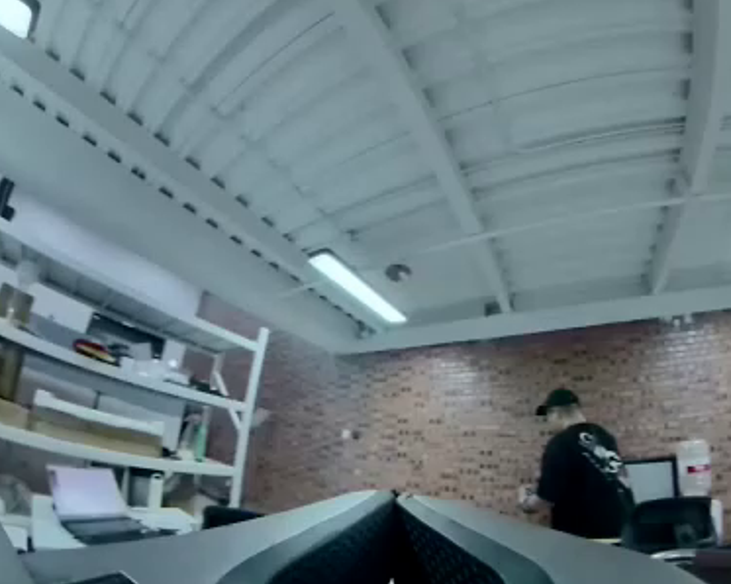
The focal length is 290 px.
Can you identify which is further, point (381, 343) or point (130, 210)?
point (381, 343)

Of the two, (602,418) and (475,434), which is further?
(475,434)

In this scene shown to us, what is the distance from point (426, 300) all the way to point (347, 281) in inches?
56.65

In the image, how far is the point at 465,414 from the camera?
329.4cm

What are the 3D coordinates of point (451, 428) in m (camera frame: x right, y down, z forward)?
(1.073, 1.682, 3.319)

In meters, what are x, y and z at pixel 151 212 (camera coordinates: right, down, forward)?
(-2.089, -0.844, 2.634)

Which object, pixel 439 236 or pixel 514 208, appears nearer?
pixel 514 208

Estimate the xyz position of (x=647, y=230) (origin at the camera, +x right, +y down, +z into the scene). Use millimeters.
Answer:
(2549, -689, 2088)

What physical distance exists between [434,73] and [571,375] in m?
3.083

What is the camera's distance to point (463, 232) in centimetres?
258.0

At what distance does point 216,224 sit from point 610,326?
4.472 metres

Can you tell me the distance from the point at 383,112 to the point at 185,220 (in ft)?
7.300

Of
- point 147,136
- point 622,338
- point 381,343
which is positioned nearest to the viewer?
point 147,136

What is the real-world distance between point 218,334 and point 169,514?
49.58 inches

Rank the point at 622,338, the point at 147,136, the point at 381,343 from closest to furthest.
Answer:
the point at 147,136 < the point at 622,338 < the point at 381,343

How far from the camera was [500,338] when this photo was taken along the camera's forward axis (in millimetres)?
3481

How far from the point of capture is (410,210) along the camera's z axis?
2.647m

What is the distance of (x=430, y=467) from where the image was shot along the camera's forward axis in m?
3.227

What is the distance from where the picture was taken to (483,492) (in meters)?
2.708

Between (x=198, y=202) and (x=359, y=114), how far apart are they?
156.8 cm

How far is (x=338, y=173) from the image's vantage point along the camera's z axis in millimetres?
2407

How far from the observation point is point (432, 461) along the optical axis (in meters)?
3.246

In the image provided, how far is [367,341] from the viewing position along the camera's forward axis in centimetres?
441.6
